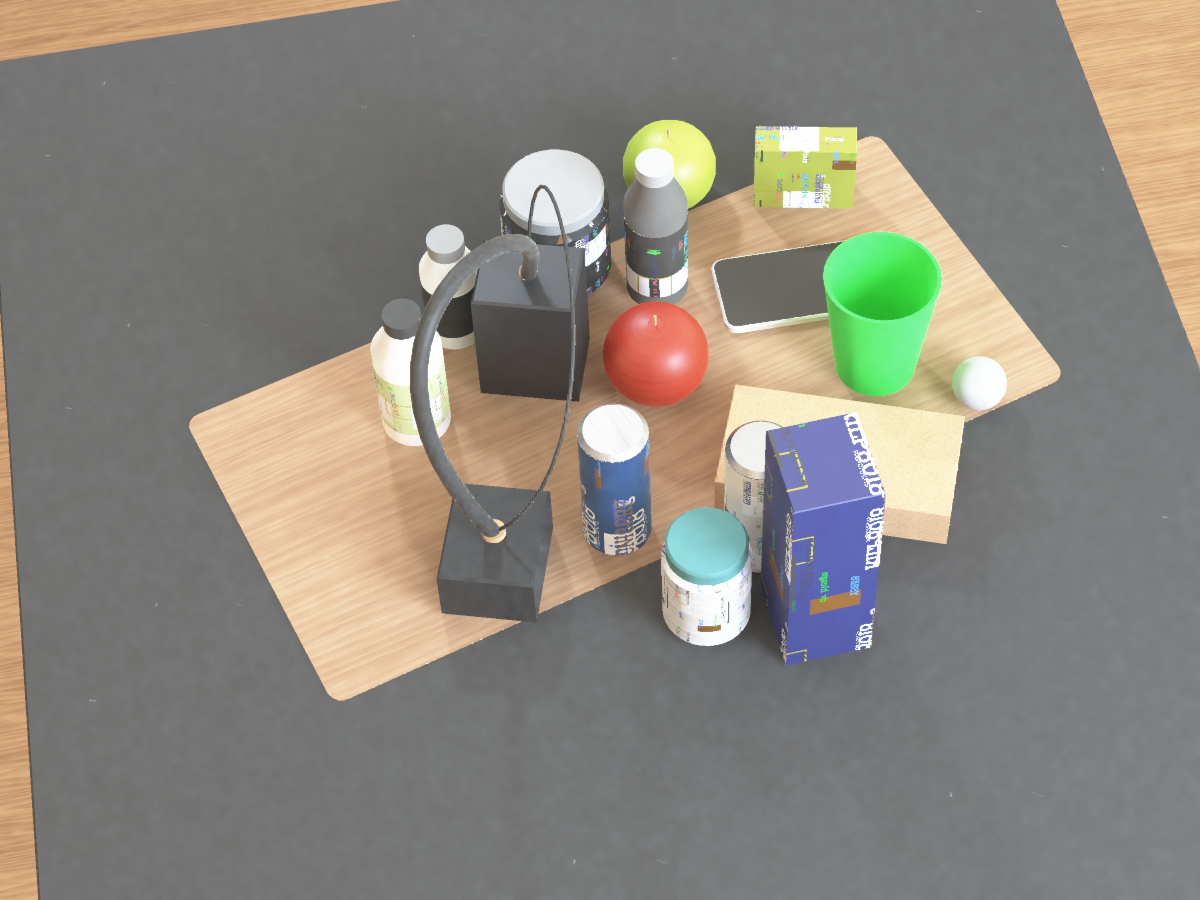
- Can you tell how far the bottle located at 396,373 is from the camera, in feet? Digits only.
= 6.8
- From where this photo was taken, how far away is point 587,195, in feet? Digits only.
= 7.0
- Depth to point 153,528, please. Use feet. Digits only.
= 6.9
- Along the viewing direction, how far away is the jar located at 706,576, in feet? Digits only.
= 6.4
